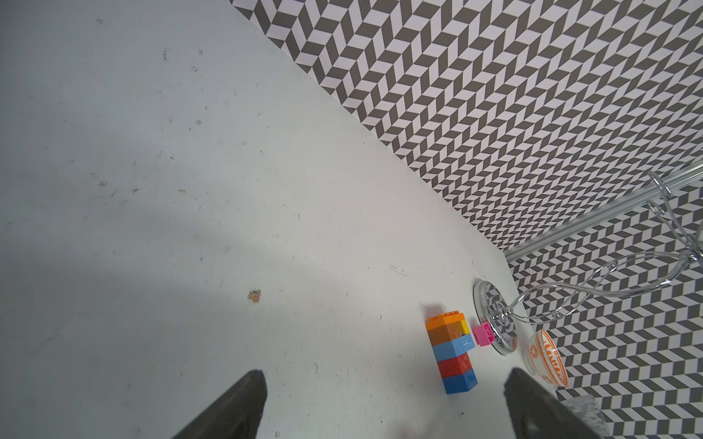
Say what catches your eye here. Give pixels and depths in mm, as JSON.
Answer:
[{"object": "pink brick", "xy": [483, 335], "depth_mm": 438}]

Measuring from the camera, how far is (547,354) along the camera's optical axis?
1.725 ft

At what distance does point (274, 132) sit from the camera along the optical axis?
30.3 cm

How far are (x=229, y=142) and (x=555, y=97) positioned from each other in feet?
1.95

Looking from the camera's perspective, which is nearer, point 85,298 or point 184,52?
point 85,298

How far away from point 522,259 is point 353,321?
848mm

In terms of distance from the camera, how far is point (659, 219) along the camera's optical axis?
26.84 inches

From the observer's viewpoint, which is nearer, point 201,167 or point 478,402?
point 201,167

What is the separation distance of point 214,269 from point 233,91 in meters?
0.21

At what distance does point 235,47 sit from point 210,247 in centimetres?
27.1

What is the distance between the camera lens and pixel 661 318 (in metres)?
0.63

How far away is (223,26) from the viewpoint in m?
0.32

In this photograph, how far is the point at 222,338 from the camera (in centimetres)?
17.4

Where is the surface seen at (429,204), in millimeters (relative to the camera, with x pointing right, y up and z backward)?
(132, 69, -569)

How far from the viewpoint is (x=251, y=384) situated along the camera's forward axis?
0.274 feet

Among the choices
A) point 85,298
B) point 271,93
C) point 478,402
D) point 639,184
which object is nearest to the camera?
point 85,298

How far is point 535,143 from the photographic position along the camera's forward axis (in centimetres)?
57.0

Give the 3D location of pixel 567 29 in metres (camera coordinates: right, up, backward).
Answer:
(0.323, 0.326, -0.411)
